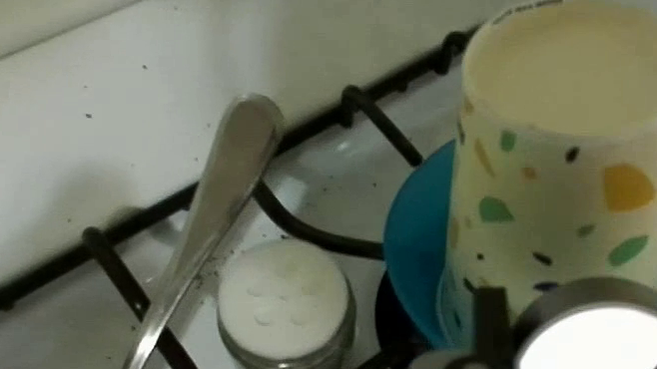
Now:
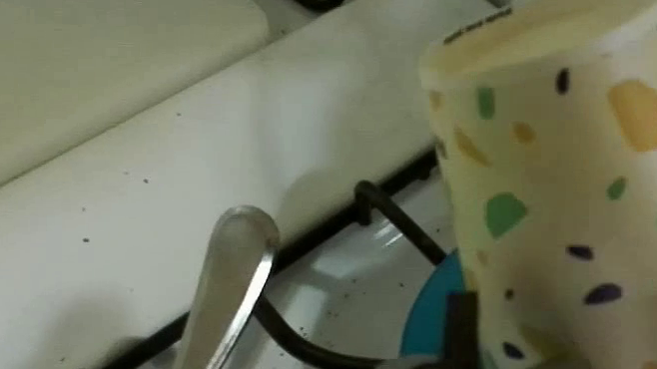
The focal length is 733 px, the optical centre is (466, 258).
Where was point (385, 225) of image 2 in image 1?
[367, 128]
